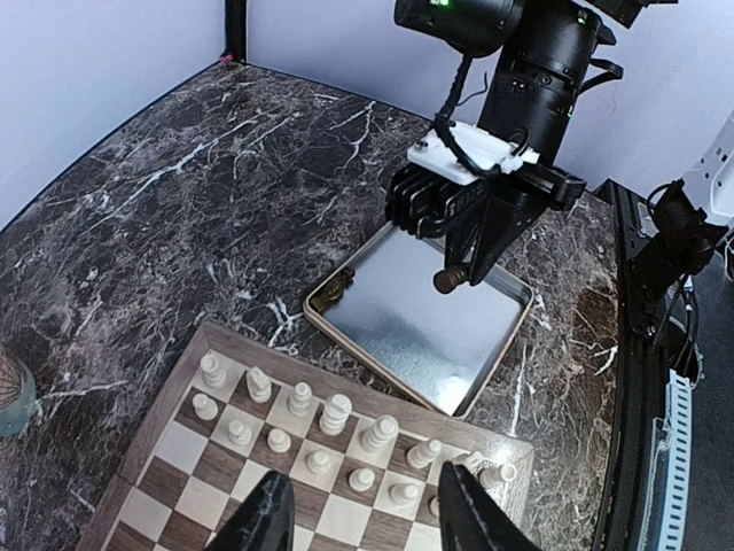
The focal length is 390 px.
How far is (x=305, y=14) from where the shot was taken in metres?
0.575

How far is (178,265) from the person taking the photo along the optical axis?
35.5cm

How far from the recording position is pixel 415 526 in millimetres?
231

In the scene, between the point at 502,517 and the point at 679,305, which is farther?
the point at 679,305

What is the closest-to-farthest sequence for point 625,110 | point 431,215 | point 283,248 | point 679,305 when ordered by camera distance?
1. point 431,215
2. point 283,248
3. point 679,305
4. point 625,110

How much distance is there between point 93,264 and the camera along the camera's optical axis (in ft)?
1.114

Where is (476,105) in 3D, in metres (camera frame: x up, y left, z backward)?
(0.282, -0.195, -0.585)

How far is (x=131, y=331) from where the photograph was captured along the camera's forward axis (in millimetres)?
309

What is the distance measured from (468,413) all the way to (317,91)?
1.670 feet

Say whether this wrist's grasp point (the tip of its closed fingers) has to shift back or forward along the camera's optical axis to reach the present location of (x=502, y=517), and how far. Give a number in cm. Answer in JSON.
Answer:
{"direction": "back", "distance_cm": 2.7}

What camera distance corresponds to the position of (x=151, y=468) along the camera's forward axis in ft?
0.742

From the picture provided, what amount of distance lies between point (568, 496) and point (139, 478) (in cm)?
34.3

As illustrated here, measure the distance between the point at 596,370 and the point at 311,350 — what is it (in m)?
0.290

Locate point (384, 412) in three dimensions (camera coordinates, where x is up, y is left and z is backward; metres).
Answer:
(-0.100, -0.020, -0.278)

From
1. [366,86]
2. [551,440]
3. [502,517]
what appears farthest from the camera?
[366,86]

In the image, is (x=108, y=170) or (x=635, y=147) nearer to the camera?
(x=108, y=170)

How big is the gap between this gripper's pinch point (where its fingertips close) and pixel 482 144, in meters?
0.166

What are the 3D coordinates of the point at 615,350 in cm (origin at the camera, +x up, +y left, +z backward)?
(-8.1, -28.4, -36.5)

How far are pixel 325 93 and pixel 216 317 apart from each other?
0.409m

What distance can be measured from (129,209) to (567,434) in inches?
19.88

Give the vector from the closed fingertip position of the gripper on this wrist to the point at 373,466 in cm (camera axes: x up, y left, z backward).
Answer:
(-7.8, -0.9, -16.2)

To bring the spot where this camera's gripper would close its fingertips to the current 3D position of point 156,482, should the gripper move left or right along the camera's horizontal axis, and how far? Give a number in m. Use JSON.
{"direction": "left", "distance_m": 0.141}

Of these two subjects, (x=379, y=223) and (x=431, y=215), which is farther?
(x=379, y=223)

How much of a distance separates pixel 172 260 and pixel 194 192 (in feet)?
0.318

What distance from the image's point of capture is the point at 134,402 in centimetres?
27.4

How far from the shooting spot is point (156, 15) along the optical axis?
0.453m

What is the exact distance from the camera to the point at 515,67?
0.201m
